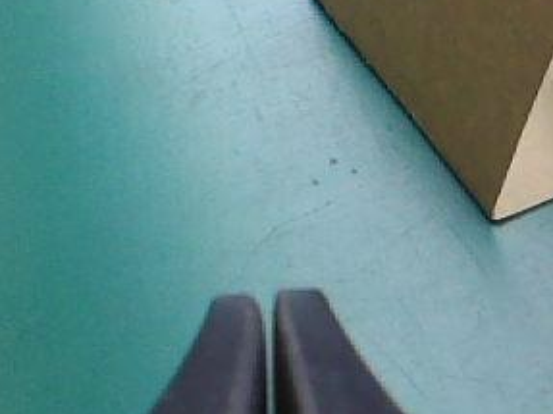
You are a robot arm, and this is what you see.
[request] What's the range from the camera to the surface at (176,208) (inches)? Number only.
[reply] 15.3
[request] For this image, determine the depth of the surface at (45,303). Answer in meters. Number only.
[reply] 0.367
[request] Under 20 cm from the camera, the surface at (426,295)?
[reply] No.
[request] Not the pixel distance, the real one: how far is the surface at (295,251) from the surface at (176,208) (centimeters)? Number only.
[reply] 5.6
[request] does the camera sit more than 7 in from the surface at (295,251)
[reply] Yes.
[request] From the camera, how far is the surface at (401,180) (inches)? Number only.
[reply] 15.0
